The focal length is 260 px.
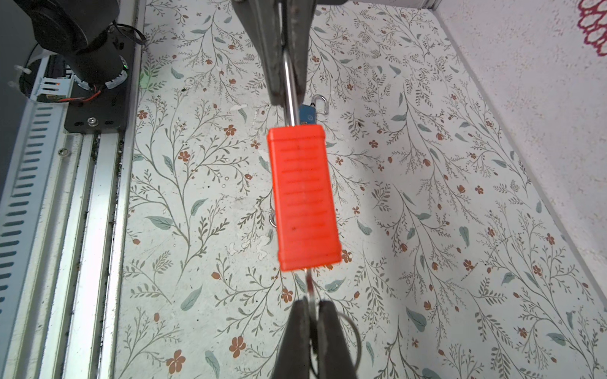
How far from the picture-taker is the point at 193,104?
417 mm

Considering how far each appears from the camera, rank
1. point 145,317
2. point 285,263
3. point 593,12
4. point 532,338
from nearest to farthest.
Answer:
point 285,263 < point 145,317 < point 532,338 < point 593,12

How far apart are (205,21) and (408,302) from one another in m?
0.58

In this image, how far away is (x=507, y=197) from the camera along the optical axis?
467mm

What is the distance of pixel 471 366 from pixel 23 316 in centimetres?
52.3

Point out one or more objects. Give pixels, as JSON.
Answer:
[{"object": "key", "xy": [309, 284]}]

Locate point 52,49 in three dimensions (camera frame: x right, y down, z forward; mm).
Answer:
(-308, -162, 316)

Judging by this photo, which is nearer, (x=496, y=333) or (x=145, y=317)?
(x=145, y=317)

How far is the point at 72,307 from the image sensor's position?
301 millimetres

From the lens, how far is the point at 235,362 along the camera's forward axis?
0.30 metres

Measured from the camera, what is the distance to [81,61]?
339 millimetres

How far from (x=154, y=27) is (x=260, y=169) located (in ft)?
1.09

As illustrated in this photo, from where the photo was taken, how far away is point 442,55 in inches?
23.53

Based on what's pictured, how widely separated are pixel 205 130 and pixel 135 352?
27.4 centimetres

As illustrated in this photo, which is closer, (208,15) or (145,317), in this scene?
(145,317)

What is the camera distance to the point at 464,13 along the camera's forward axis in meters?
0.63

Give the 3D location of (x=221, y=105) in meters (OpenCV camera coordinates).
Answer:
(-0.136, -0.133, 0.426)

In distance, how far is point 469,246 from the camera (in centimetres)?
41.2
